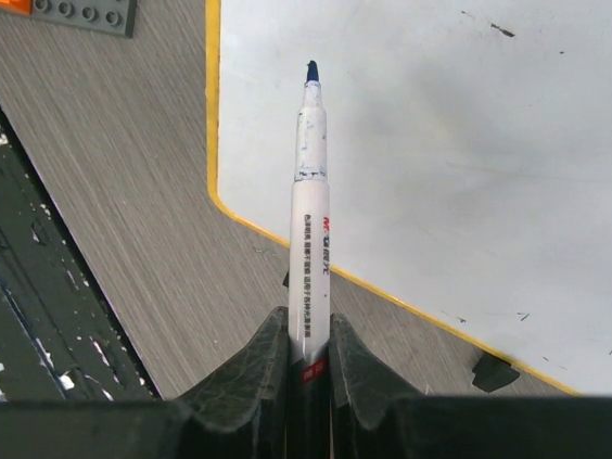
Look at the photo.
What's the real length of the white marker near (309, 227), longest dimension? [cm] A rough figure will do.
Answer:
Approx. 8 centimeters
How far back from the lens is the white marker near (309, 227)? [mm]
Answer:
Approx. 118 millimeters
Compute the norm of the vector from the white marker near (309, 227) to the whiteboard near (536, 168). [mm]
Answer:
Approx. 93 millimeters
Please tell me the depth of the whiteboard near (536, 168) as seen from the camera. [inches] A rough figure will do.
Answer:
Approx. 6 inches
